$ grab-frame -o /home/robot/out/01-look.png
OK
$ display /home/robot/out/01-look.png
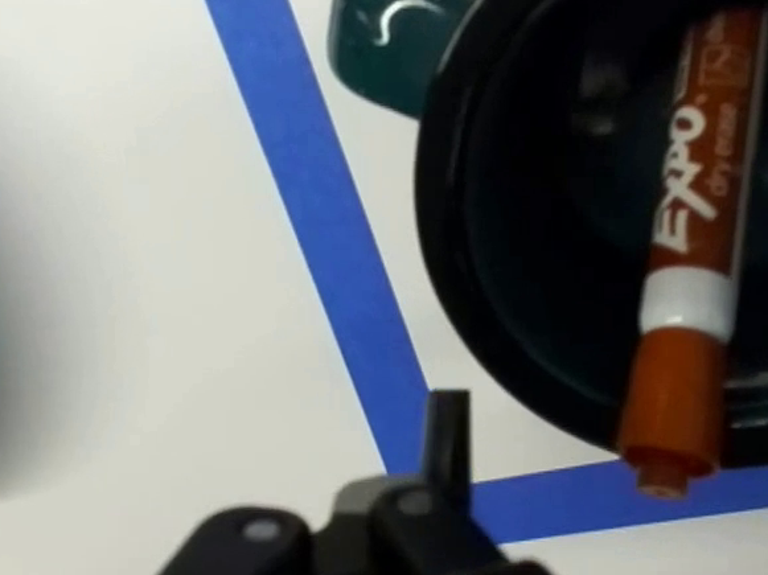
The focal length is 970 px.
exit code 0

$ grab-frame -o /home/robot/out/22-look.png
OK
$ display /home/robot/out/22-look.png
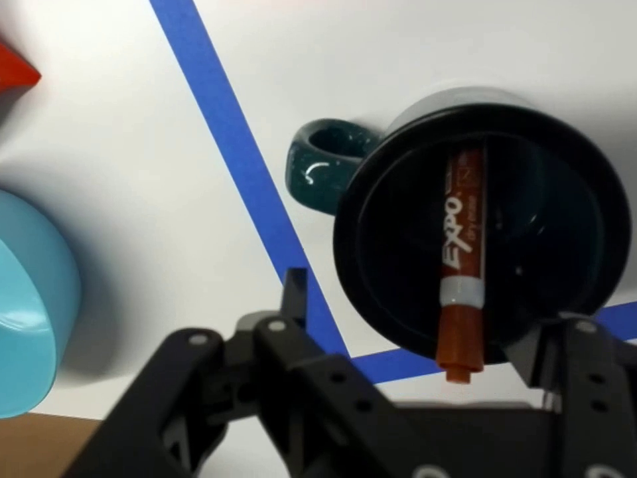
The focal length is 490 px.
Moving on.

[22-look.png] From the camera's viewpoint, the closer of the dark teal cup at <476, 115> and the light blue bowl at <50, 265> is the dark teal cup.
